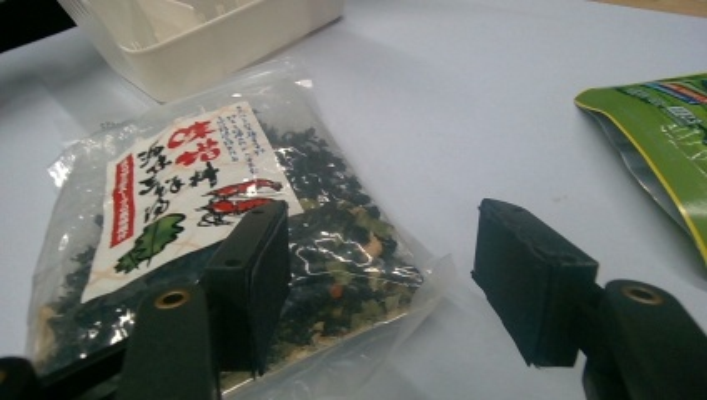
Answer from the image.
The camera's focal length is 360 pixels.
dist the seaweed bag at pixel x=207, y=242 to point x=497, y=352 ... 12.9 centimeters
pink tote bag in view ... 0
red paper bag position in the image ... red paper bag not visible
